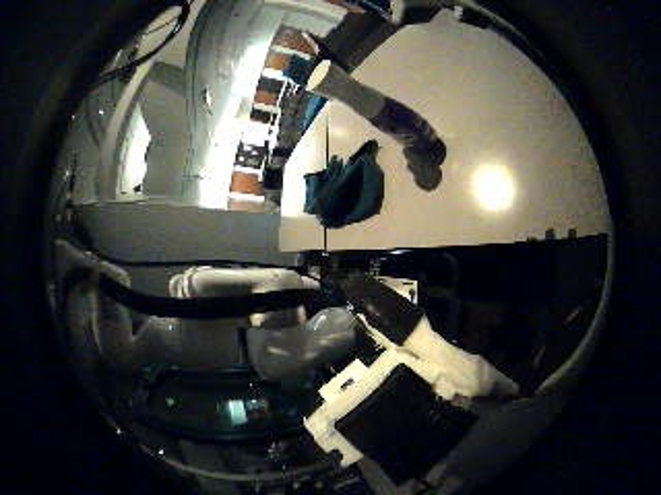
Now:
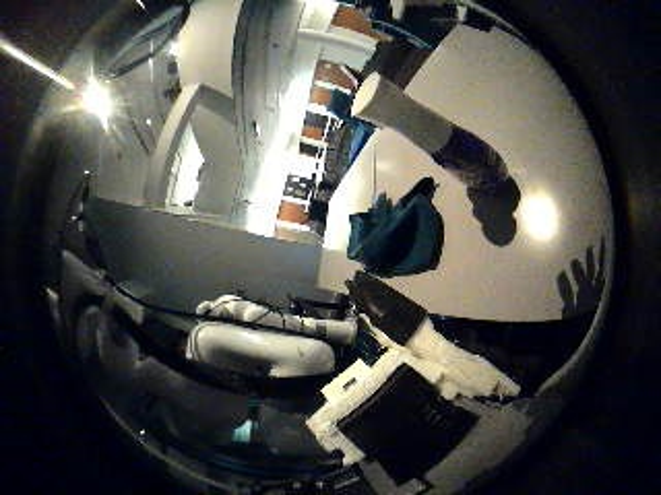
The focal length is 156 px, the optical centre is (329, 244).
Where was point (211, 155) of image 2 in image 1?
[160, 133]
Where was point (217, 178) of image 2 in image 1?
[166, 157]
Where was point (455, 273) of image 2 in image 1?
[394, 215]
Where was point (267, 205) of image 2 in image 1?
[218, 177]
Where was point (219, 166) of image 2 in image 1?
[168, 143]
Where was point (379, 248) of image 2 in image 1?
[332, 200]
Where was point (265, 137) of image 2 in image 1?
[215, 105]
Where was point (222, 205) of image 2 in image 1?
[172, 184]
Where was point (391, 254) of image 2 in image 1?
[343, 205]
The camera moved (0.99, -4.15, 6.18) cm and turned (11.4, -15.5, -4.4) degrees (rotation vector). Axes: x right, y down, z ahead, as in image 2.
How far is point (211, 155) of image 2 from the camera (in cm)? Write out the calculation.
In image 1: (160, 133)
Lens distortion: too large to triangulate
Depth by eye ≈ 238.1 cm
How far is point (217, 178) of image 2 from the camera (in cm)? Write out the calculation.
In image 1: (166, 157)
Lens distortion: too large to triangulate
Depth by eye ≈ 259.1 cm
